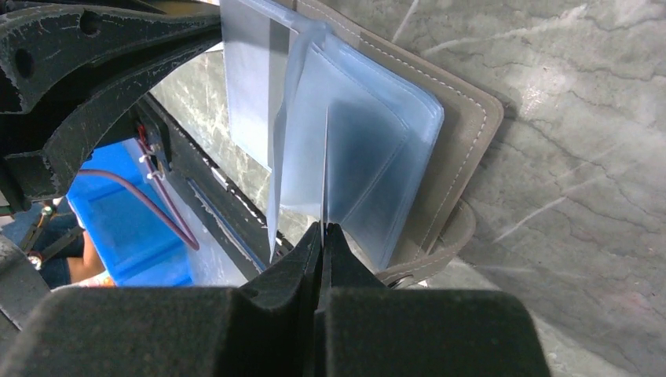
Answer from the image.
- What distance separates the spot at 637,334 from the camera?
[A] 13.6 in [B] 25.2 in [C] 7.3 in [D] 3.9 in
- [D]
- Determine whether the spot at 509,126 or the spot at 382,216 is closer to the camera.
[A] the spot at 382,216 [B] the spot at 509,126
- [B]
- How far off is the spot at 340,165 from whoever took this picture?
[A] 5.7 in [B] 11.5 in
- [A]
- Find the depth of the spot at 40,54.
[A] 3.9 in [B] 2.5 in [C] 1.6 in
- [A]
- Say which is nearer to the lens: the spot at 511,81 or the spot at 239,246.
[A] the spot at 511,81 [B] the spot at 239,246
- [A]
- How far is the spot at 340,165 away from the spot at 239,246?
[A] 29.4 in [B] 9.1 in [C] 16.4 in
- [B]
